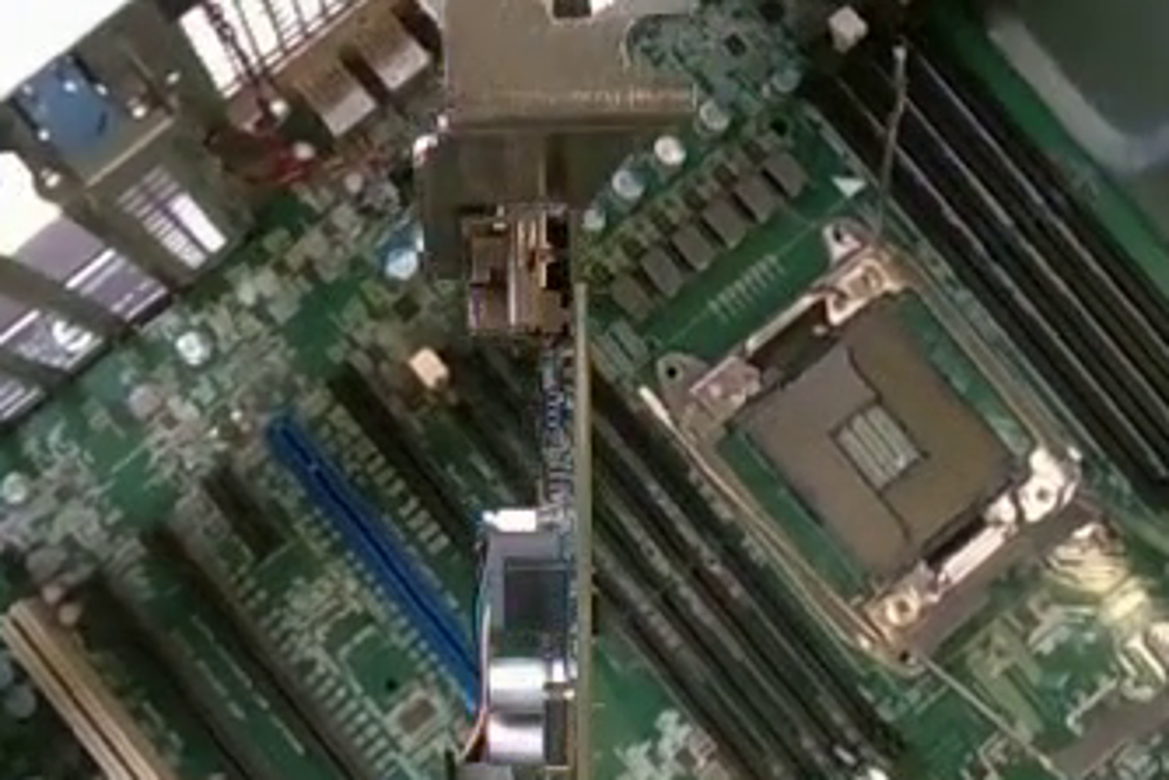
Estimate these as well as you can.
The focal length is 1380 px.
Check whether the width of the square CPU socket is under 10 cm.
=> yep
What's the distance to the square CPU socket from the camera position (cm)? Round it.
=> 35
